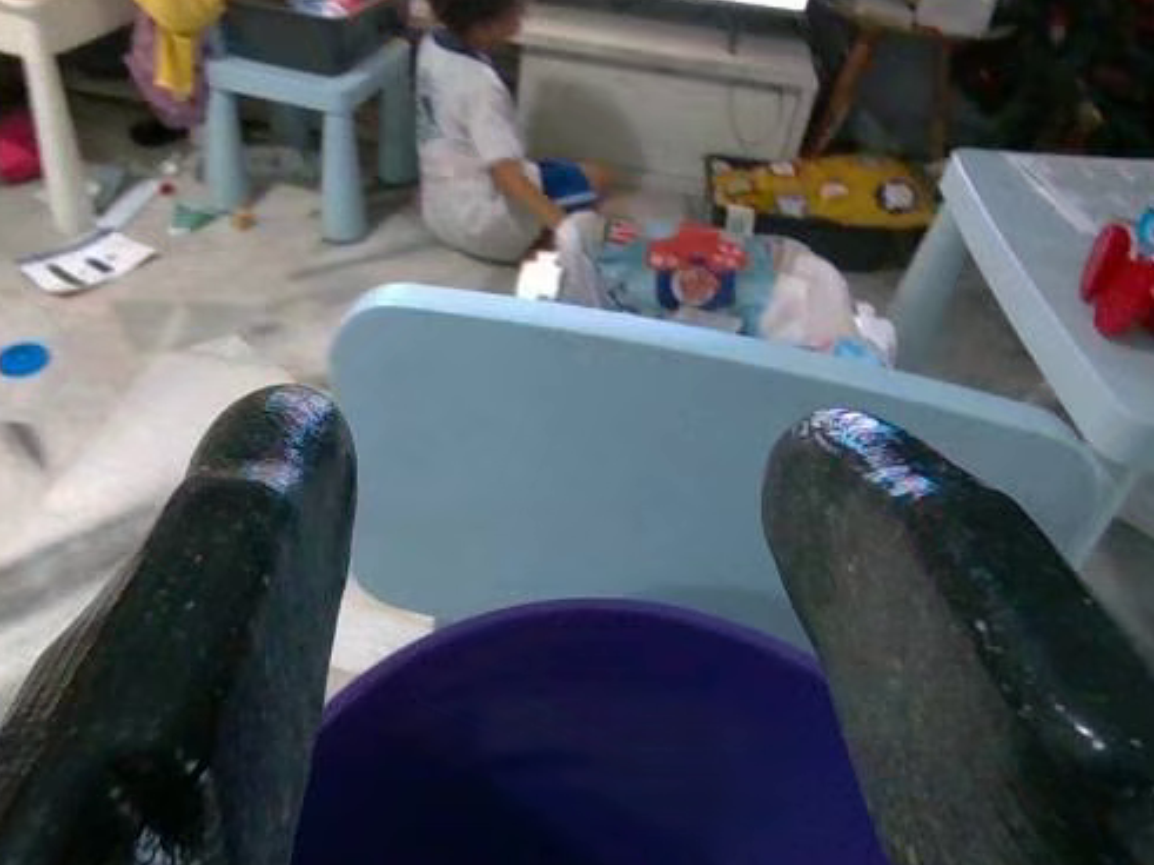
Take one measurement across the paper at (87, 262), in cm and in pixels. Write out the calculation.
True size ≈ 17.1 cm
Opposite edges: (35, 281), (139, 244)
Apparent size = sqrt((139 - 35)^2 + (281 - 244)^2) = 110 px
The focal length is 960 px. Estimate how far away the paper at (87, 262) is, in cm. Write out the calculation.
Depth = focal length * true size / apparent size = 960 * 17.1 / 110 = 149.2 cm
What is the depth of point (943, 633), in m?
0.07
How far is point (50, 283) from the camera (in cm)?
148.0
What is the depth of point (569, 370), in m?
0.44
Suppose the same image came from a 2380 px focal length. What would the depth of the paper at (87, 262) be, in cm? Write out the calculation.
Depth = focal length * true size / apparent size = 2380 * 17.1 / 110 = 370.0 cm
